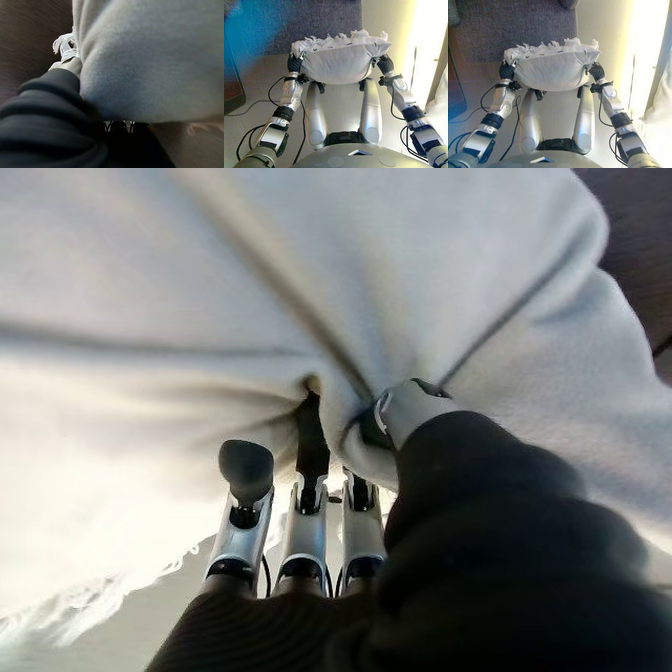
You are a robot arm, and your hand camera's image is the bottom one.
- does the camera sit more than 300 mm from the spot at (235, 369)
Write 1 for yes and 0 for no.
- 0
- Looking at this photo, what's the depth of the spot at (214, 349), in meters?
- Around 0.113 m
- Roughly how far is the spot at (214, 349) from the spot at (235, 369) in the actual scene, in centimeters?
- Around 0.9 cm
